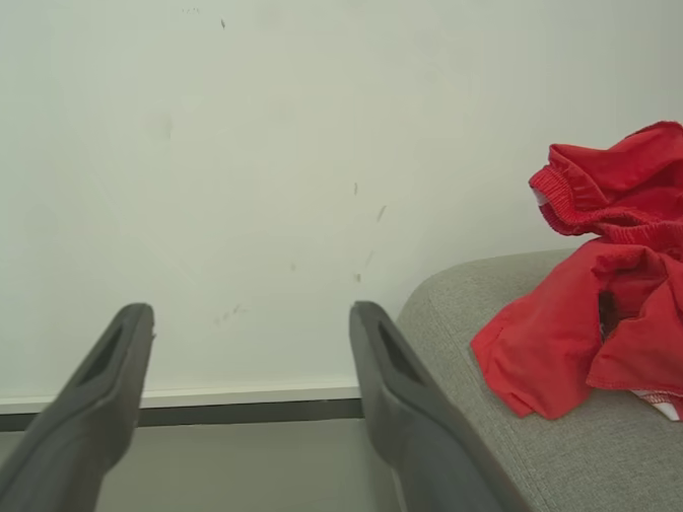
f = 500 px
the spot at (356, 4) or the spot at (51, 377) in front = spot at (356, 4)
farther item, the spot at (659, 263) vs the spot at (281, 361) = spot at (281, 361)
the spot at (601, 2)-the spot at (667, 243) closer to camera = spot at (667, 243)
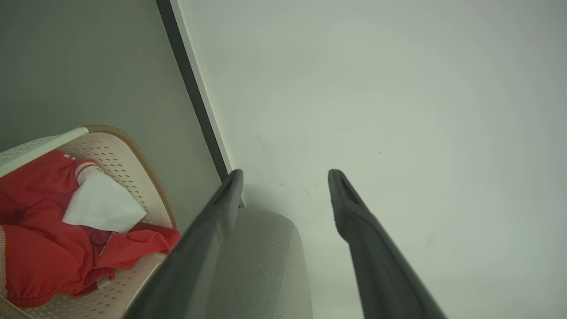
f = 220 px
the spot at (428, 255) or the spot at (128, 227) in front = spot at (128, 227)
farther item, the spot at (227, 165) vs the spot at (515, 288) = spot at (515, 288)
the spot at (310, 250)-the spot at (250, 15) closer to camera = spot at (250, 15)
